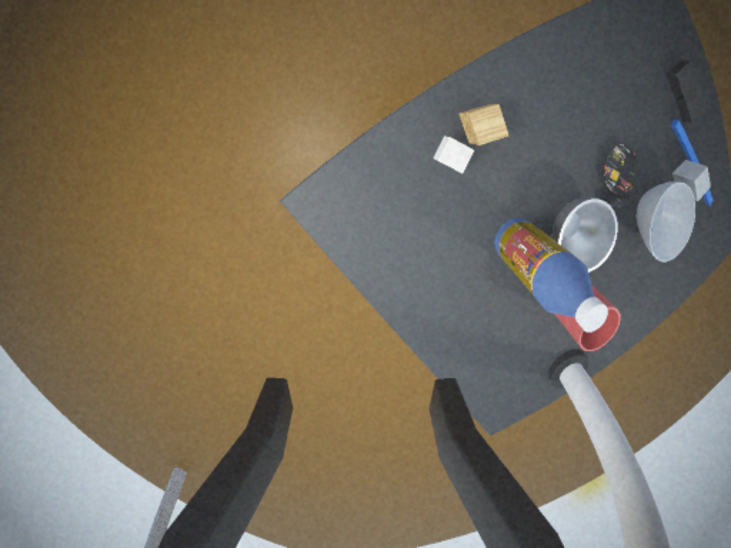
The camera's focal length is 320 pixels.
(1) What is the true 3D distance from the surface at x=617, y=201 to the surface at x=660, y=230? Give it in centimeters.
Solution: 15.0 cm
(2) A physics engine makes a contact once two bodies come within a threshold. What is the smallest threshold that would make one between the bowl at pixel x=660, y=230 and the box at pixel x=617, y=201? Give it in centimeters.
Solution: 2.2 cm
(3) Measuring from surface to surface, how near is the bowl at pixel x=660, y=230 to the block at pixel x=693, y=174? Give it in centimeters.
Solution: 1.9 cm
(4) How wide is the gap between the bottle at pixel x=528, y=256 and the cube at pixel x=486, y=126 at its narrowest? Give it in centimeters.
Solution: 11.6 cm
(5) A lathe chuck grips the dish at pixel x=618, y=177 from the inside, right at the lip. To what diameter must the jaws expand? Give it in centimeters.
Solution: 7.3 cm
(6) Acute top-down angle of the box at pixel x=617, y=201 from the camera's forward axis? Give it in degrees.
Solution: 76 degrees
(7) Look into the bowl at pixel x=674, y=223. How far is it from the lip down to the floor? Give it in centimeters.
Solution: 5.9 cm
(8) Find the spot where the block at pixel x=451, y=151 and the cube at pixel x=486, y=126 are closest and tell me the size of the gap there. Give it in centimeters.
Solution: 0.7 cm
